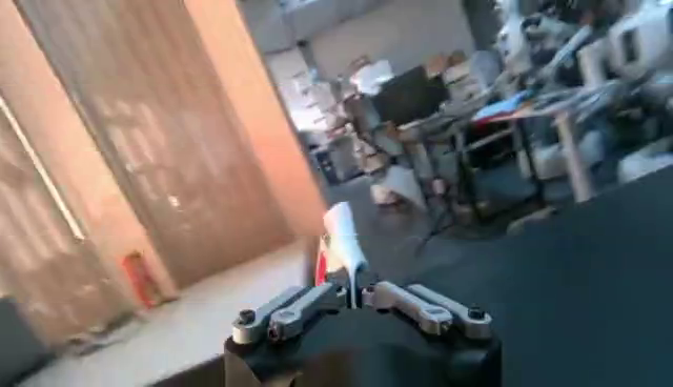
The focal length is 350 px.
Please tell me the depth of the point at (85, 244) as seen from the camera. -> roughly 1.44 metres
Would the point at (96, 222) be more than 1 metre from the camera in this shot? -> yes
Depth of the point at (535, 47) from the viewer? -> roughly 2.74 metres
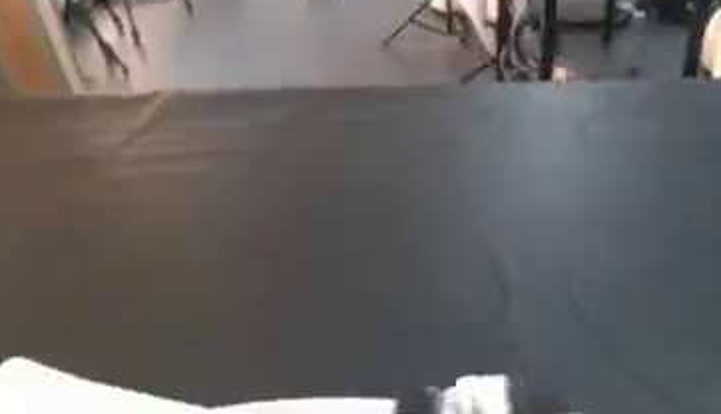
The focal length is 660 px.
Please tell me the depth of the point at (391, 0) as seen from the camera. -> roughly 4.35 metres
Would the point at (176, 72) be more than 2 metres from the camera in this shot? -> yes
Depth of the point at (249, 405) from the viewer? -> roughly 0.23 metres
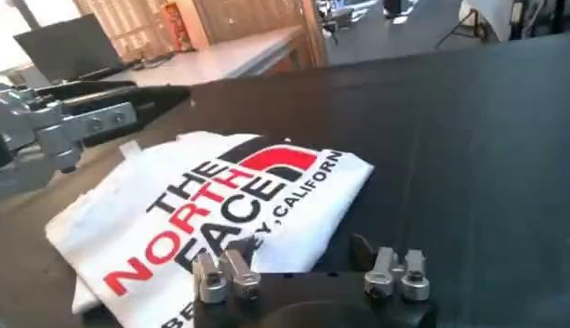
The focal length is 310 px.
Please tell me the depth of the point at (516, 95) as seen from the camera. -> roughly 0.34 metres
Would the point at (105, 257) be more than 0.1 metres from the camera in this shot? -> yes
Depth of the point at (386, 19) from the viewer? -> roughly 4.92 metres
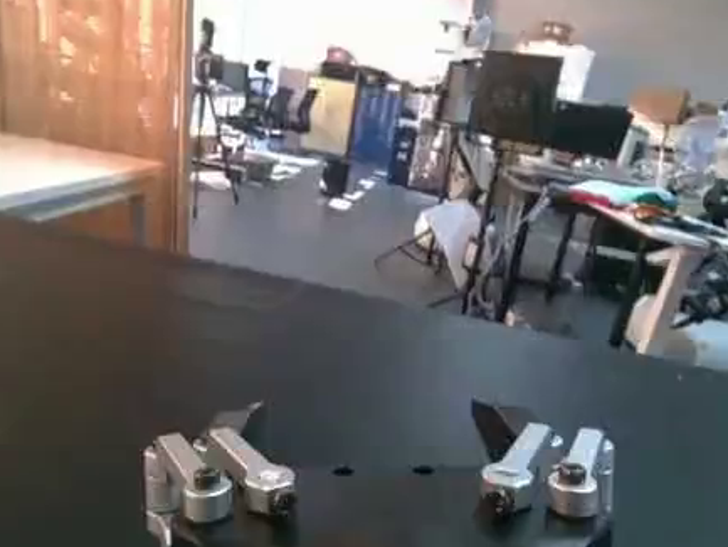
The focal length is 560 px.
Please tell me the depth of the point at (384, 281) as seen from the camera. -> roughly 3.38 metres
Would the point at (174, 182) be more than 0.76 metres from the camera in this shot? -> yes
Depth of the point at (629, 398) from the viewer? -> roughly 0.53 metres
